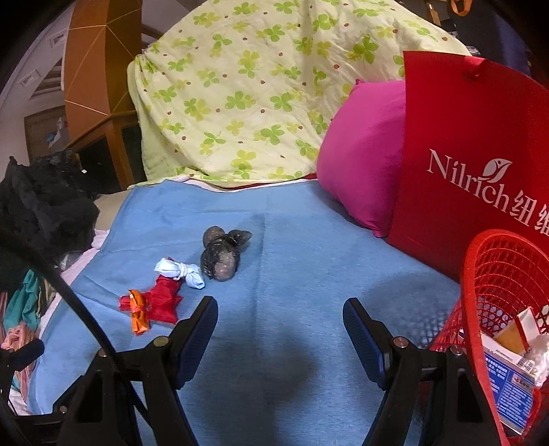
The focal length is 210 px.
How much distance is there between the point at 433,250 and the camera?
260mm

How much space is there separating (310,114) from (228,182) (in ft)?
1.455

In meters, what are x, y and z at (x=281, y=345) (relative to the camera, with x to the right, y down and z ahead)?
(0.005, 0.117, 0.219)

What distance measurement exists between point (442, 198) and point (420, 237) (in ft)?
0.270

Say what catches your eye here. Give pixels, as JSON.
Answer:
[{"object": "red basket", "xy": [480, 274]}]

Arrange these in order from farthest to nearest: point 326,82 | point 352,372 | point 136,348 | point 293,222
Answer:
point 326,82 > point 293,222 > point 136,348 > point 352,372

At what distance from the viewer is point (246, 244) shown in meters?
0.387

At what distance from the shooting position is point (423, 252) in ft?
0.920

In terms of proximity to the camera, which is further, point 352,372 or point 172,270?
point 172,270

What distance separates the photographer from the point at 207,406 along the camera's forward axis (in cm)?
16.1

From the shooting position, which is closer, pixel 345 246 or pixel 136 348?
pixel 136 348

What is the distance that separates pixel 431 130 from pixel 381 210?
0.189 meters

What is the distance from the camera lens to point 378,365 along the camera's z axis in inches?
2.54

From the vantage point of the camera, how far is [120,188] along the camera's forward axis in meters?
0.796

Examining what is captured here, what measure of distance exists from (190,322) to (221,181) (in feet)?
2.219

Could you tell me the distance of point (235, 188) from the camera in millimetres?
733

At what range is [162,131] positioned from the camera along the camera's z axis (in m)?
0.709

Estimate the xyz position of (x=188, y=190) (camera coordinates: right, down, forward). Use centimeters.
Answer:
(-28.0, -16.2, 60.9)
